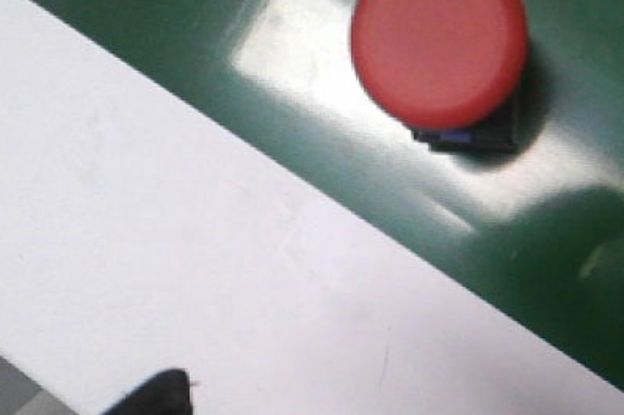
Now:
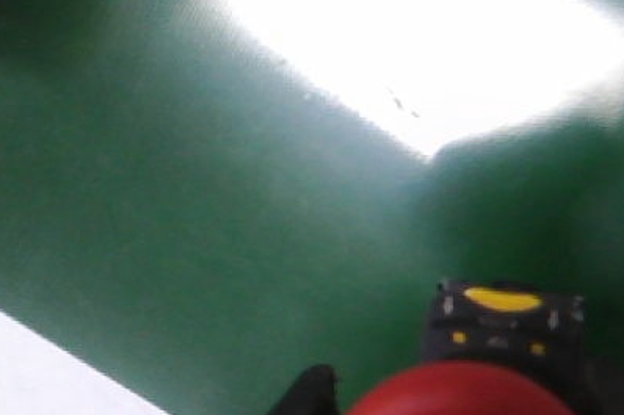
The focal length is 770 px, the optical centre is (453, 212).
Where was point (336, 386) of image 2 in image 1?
on the gripper
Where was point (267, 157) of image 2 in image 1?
hidden
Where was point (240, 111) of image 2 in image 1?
out of view
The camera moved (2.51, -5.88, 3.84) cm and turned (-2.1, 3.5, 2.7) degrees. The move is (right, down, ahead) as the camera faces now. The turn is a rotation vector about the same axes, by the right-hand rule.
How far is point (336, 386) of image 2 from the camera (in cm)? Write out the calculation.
In image 1: it moves with the camera, so can't triangulate
Estimated depth ≈ 10.4 cm
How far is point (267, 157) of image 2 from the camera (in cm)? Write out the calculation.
In image 1: hidden, so can't triangulate
Estimated depth ≈ 19.5 cm
